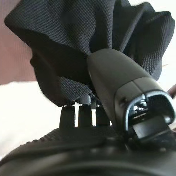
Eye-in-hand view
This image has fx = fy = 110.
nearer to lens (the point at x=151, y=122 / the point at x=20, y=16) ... point at x=151, y=122
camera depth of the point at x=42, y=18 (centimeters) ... 8.8
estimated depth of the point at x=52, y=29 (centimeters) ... 8.9
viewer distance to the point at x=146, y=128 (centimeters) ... 4.9
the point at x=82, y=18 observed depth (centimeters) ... 8.5
